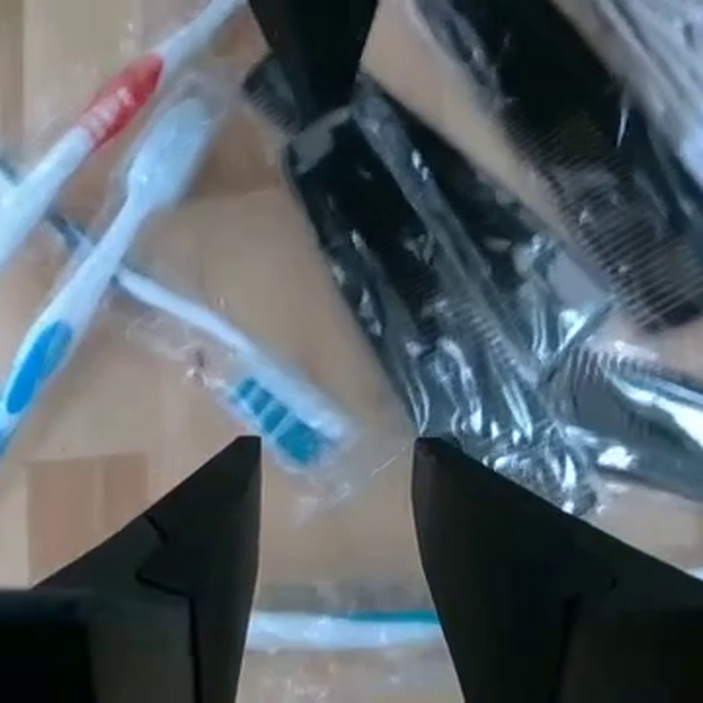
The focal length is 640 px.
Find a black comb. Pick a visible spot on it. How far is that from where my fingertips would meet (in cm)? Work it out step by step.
Where the fingertips would meet: at (338, 462), depth: about 10.9 cm
Black comb: at (674, 262), depth: about 16.1 cm
Forward = object depth - fingertip depth = 16.1 - 10.9 = 5.2 cm
Right of the fingertips: about 9.1 cm
Down from the fingertips: about -4.2 cm
Distance = sqrt(forward^2 + right^2 + down^2) = sqrt(5.2^2 + 9.1^2 + (-4.2)^2) = 11.3 cm
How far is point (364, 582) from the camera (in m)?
0.162
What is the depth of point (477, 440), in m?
0.163
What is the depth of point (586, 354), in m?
0.162
